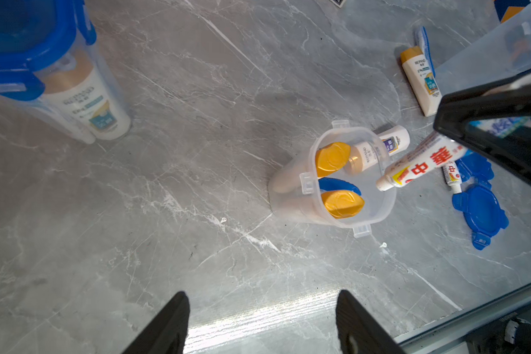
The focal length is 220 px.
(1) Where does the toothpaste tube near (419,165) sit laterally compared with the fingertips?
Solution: Best guess: 0.117 meters to the right.
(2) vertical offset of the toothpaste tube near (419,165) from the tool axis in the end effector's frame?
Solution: It's 0.025 meters up.
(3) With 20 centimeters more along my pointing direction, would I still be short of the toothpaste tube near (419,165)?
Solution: No
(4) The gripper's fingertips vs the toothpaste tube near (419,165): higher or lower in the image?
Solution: In the image, the gripper's fingertips appear lower than the toothpaste tube near (419,165).
